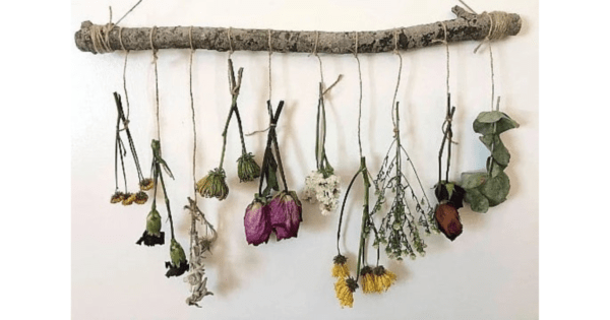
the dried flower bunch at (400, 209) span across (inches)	2
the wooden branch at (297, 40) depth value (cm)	68
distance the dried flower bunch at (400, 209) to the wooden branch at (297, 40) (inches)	8
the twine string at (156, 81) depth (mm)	694
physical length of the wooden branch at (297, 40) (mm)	455
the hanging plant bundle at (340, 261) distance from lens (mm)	692
